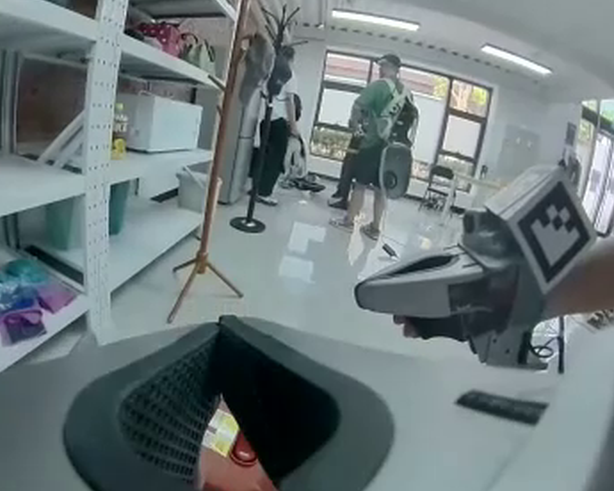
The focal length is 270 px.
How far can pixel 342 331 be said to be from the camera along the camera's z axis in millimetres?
1329

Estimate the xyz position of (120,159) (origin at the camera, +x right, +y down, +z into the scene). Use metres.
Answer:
(-0.668, -0.305, 0.775)

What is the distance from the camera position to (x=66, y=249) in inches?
32.12

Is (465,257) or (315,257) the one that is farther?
(315,257)

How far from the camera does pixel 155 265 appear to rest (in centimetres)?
130.7

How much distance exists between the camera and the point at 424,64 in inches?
180.15

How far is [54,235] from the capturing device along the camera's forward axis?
2.545ft

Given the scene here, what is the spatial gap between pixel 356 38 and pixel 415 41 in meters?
1.130

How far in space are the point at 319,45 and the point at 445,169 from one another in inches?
123.93

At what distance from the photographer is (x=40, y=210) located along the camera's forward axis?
33.76 inches

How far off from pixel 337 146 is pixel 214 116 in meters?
3.466

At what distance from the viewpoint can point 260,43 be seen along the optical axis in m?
0.806

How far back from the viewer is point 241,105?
2098 mm

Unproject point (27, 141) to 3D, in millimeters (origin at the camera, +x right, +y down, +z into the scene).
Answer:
(-1205, -427, 696)

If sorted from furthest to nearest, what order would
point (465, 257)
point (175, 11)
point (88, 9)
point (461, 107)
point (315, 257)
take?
point (461, 107) → point (315, 257) → point (175, 11) → point (88, 9) → point (465, 257)

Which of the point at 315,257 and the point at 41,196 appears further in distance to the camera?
the point at 315,257

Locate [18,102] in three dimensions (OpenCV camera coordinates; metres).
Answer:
(-1.157, -0.567, 0.576)

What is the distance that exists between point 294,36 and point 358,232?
13.420 feet

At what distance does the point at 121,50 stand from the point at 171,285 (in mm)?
1063

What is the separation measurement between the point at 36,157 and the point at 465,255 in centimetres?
124.8

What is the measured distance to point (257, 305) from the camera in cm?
130.4

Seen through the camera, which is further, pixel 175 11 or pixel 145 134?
pixel 175 11

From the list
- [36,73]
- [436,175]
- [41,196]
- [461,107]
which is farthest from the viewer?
[461,107]
